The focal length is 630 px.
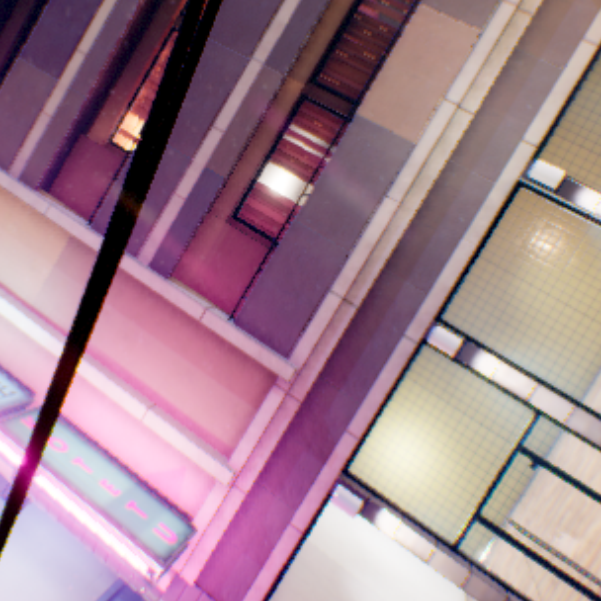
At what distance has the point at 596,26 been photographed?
9594 mm

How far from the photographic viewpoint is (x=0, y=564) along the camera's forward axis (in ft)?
50.6

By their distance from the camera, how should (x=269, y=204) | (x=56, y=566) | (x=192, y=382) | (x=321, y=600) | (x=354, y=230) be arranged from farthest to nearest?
(x=56, y=566), (x=321, y=600), (x=269, y=204), (x=192, y=382), (x=354, y=230)

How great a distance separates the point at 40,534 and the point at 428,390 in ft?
35.7

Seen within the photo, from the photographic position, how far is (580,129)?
16.7m

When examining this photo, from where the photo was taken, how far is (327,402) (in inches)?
417

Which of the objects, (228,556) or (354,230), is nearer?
(354,230)

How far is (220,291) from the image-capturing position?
1197 centimetres

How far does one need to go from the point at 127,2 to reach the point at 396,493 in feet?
45.4

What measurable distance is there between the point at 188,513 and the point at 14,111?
25.9 feet

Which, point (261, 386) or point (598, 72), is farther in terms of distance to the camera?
point (598, 72)

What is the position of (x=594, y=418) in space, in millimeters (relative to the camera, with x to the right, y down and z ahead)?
(4119, 1575, 9956)

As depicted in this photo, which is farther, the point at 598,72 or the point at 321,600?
the point at 598,72

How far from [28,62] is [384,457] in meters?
13.2

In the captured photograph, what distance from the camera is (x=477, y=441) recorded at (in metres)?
17.5

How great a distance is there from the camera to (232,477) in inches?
419

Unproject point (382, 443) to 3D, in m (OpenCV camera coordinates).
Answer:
(2.05, 3.65, 17.96)

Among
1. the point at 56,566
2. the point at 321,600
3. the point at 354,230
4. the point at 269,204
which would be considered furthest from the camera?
the point at 56,566

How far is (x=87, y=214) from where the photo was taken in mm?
12387

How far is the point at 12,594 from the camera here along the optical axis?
14.9 meters

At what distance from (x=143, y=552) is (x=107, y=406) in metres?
2.75

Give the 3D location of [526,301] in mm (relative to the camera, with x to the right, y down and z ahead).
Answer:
(5680, -119, 17142)

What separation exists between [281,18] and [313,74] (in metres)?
1.61
